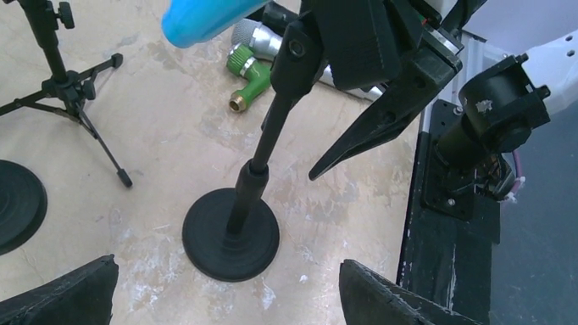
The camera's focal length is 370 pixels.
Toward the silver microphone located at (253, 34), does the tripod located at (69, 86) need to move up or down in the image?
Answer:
up
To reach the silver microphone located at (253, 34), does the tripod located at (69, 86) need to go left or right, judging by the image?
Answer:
right
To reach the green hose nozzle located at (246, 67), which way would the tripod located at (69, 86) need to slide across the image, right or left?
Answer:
right
